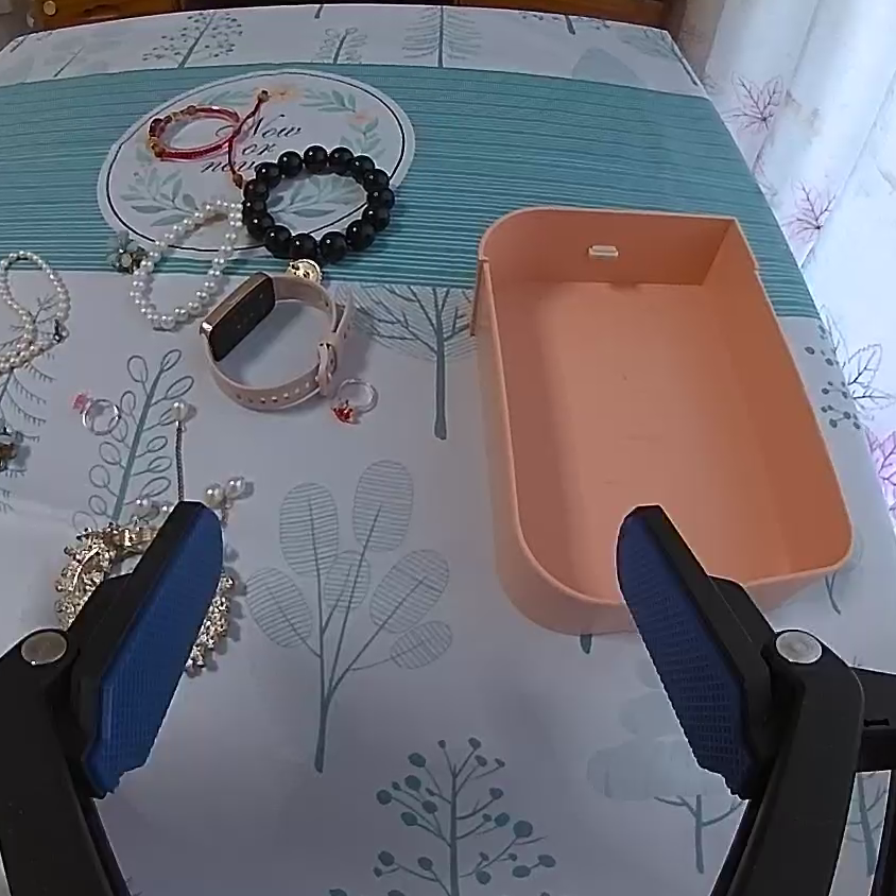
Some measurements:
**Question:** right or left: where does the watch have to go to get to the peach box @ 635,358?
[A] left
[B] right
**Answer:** [B] right

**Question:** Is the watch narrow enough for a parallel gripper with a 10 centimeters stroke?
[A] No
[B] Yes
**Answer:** [B] Yes

